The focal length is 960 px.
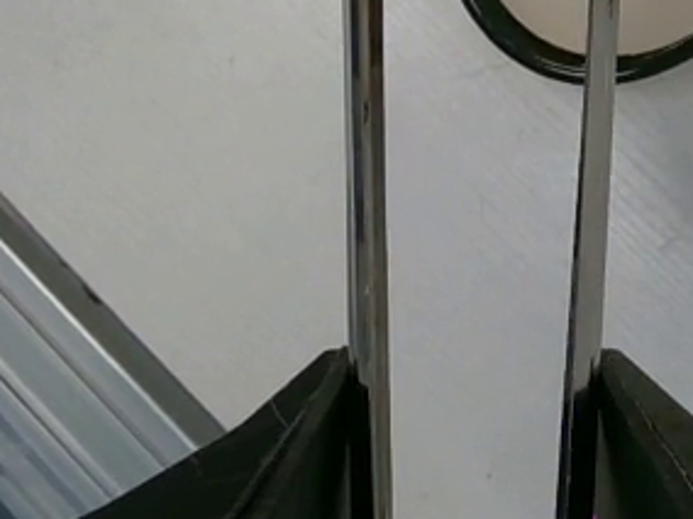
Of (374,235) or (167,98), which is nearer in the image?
(374,235)

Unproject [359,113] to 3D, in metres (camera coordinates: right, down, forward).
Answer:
(0.005, -0.045, 0.297)

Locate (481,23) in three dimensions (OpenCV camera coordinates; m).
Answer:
(0.037, -0.065, 0.261)

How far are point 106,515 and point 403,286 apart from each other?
0.730ft

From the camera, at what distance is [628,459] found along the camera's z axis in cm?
11.2

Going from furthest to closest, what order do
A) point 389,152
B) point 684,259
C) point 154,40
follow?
point 154,40 > point 389,152 > point 684,259

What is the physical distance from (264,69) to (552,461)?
0.15 m

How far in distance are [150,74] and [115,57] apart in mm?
15

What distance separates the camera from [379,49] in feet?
0.97

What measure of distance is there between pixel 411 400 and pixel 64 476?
15.3 centimetres

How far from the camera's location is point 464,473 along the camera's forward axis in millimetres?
312

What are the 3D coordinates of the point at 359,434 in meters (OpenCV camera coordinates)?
(0.002, 0.025, 0.140)

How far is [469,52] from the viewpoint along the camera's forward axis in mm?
281

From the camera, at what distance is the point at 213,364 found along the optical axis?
35.0cm

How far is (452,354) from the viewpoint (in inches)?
12.00

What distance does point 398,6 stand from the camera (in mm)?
288

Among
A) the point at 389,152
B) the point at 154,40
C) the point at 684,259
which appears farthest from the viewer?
the point at 154,40

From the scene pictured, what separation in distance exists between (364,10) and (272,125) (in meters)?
0.05

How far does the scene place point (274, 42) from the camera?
311 mm

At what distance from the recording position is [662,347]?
0.27m

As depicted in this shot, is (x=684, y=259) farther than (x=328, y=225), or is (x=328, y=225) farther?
(x=328, y=225)

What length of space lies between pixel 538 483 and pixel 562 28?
141mm

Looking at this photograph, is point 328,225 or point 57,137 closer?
point 328,225
